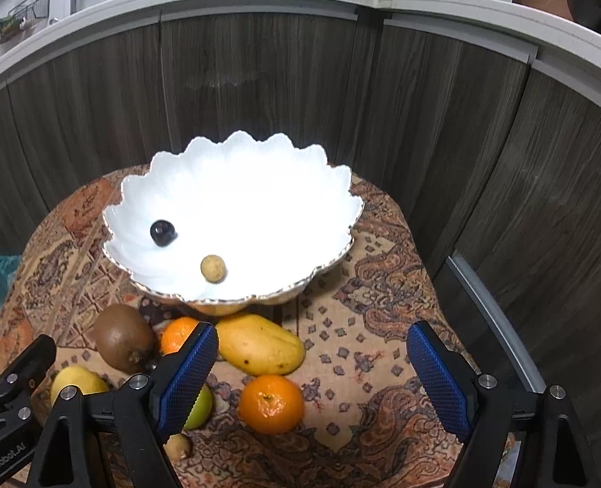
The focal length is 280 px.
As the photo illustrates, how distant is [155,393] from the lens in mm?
64

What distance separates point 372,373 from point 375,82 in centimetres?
55.9

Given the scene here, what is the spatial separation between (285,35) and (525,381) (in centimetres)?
72.8

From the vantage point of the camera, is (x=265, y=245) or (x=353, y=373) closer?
(x=353, y=373)

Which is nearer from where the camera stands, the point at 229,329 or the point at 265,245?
the point at 229,329

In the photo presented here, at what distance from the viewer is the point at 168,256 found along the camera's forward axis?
0.288 metres

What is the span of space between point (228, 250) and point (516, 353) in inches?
16.52

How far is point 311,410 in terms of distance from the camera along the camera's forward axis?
0.628ft

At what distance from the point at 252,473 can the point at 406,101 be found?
1.861 ft

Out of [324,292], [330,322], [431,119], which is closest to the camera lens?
[330,322]

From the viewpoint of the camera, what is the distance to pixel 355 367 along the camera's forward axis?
0.219 m

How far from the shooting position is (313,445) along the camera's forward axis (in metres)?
0.170

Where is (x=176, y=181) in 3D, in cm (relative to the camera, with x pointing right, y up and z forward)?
(-17.1, 8.7, 34.7)

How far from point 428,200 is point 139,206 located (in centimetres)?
44.4

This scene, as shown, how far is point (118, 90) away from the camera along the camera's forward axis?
1.316ft

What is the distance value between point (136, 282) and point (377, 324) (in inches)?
8.58

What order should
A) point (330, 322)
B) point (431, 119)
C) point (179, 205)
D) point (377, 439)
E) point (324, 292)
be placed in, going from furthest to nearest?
point (431, 119)
point (179, 205)
point (324, 292)
point (330, 322)
point (377, 439)

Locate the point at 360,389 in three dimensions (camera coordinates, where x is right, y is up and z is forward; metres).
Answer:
(0.049, -0.122, 0.204)

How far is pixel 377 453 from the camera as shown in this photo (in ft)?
0.536

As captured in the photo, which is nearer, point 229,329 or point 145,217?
point 229,329

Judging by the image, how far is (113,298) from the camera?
246 millimetres

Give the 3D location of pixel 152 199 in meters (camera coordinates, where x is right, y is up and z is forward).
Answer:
(-0.191, 0.058, 0.317)

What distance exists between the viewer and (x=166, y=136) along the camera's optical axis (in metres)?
0.513
